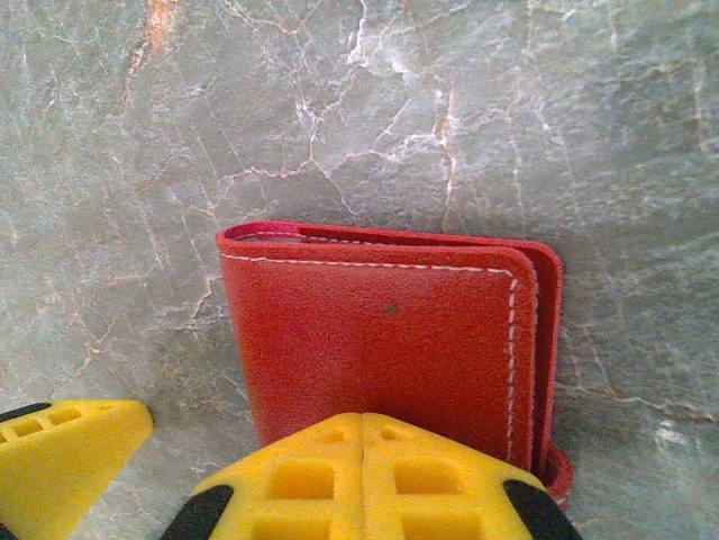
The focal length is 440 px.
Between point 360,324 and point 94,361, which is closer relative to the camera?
point 360,324

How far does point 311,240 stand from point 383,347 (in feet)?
0.106

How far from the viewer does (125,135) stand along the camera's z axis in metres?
0.137

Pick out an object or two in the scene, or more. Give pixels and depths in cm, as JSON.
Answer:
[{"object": "red card holder", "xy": [382, 339], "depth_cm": 8.7}]

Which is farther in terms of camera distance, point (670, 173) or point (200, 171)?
point (200, 171)

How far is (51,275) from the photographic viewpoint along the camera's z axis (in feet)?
0.653

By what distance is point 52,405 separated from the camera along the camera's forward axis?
175 millimetres

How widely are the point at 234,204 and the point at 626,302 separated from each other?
3.72 inches

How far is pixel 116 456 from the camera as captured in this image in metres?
0.176

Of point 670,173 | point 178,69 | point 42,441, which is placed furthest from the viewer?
point 42,441

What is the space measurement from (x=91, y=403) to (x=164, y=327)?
0.180ft

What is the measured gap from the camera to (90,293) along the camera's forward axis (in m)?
0.182

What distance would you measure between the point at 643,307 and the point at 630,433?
2.5 cm

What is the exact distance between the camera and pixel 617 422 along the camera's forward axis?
0.081 metres

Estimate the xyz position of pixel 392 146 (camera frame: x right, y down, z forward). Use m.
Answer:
(0.006, -0.024, 0.089)

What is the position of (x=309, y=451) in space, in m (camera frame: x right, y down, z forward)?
(-0.009, 0.031, 0.073)

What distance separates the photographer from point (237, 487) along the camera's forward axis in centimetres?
6.3

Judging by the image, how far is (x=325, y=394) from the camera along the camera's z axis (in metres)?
0.098
